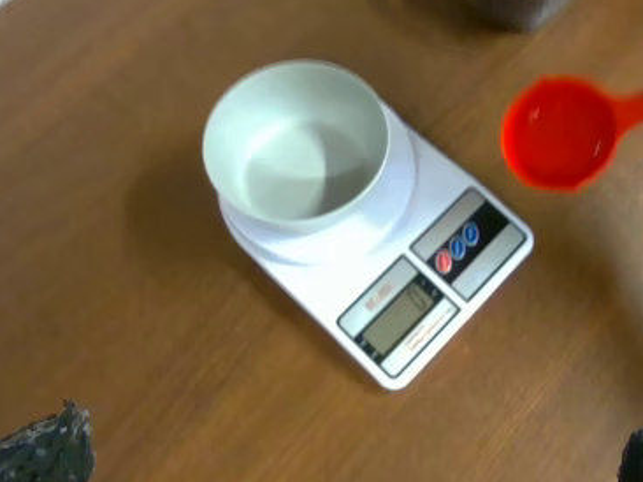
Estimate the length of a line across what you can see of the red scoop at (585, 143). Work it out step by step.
Physical size ≈ 5.1 cm
Opposite edges: (584, 183), (589, 83)
Size in pixels = √((589 - 584)² + (183 - 83)²) = 100 px
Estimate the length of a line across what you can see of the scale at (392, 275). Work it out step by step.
Physical size ≈ 15.0 cm
Opposite edges: (302, 305), (447, 158)
Size in pixels = √((447 - 302)² + (305 - 158)²) = 206 px
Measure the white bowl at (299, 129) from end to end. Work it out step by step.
Physical size ≈ 11.6 cm
Opposite edges: (218, 103), (375, 182)
Size in pixels = √((375 - 218)² + (182 - 103)²) = 176 px
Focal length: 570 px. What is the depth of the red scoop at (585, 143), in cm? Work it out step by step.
Distance = focal length · physical size / size in pixels = 570 · 5.1 / 100 = 29.1 cm
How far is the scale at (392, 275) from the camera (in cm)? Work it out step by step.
Distance = focal length · physical size / size in pixels = 570 · 15.0 / 206 = 41.5 cm
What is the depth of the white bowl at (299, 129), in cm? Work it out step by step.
Distance = focal length · physical size / size in pixels = 570 · 11.6 / 176 = 37.6 cm
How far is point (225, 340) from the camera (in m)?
0.402
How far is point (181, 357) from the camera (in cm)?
39.8
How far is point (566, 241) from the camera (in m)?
0.421
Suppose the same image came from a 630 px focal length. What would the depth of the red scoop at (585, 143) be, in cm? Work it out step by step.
Distance = focal length · physical size / size in pixels = 630 · 5.1 / 100 = 32.1 cm
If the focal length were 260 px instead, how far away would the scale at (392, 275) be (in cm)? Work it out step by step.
Distance = focal length · physical size / size in pixels = 260 · 15.0 / 206 = 18.9 cm
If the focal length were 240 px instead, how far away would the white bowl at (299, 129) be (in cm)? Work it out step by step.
Distance = focal length · physical size / size in pixels = 240 · 11.6 / 176 = 15.8 cm
